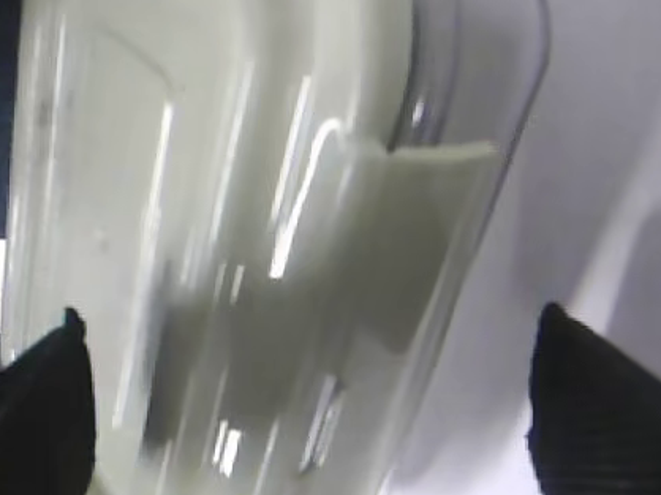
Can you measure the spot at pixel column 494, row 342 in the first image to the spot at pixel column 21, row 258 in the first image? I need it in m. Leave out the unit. 0.101
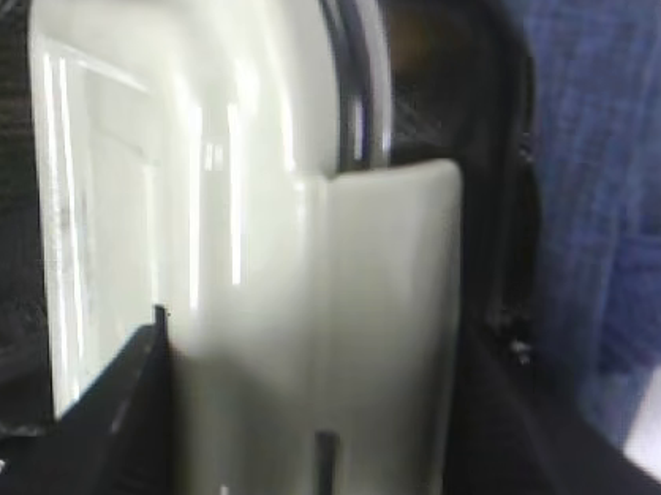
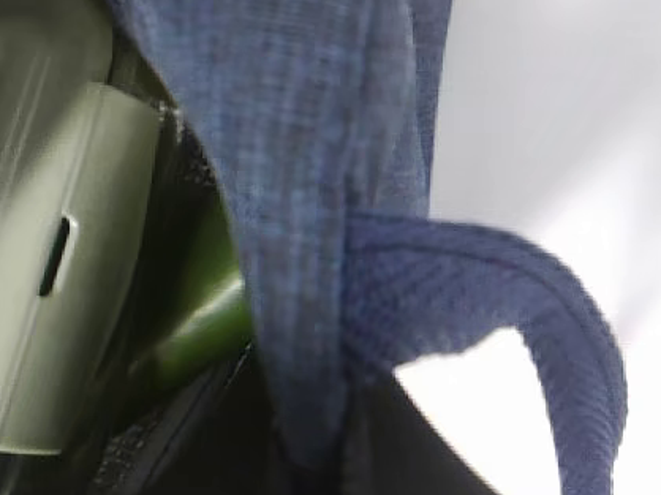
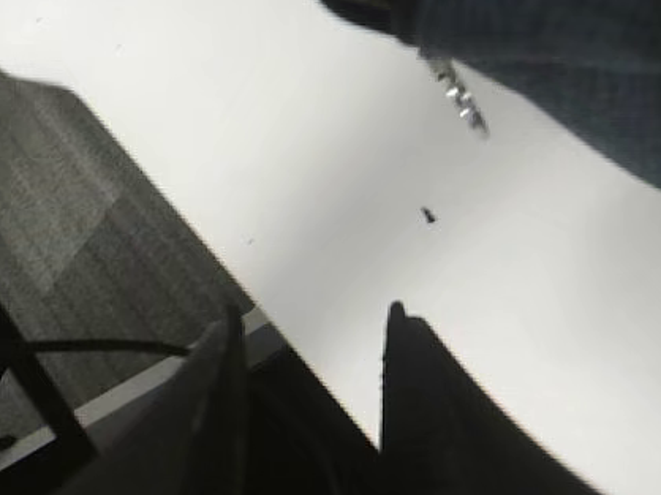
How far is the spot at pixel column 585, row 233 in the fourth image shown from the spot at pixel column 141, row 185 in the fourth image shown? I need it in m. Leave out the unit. 1.149
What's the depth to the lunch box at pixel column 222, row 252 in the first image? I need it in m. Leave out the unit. 0.108
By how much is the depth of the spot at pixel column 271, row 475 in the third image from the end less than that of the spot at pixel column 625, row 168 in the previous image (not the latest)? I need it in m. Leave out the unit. 0.146
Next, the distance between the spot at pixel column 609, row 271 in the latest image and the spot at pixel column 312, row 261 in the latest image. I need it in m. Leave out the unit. 0.112
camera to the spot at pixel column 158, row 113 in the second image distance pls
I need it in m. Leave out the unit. 0.095
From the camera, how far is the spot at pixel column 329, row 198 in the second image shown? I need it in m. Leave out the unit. 0.085
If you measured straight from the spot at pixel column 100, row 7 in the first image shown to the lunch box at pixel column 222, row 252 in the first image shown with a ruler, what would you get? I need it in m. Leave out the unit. 0.051
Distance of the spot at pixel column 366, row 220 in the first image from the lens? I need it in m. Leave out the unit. 0.099
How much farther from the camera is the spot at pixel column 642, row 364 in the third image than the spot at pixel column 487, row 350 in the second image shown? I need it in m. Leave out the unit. 0.145
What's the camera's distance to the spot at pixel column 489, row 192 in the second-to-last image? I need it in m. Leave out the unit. 0.253
